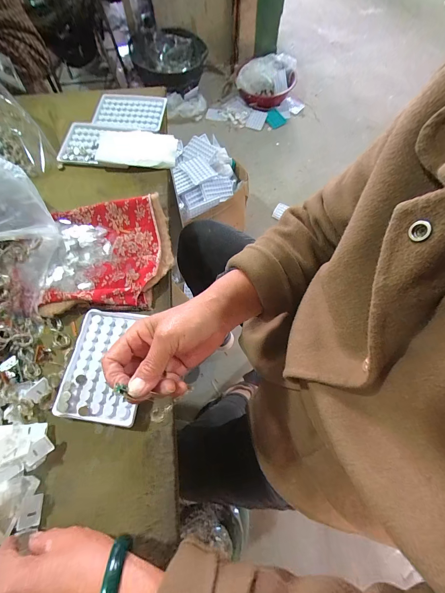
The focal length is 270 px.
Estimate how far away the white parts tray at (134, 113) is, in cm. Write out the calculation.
Opposite edges: (95, 110), (164, 115)
Real size ≈ 13.2 cm
Size in the image = √((164 − 95)² + (115 − 110)²) = 69 px
Depth = focal length × real size ÷ size in the image = 270 × 13.2 ÷ 69 = 51.7 cm
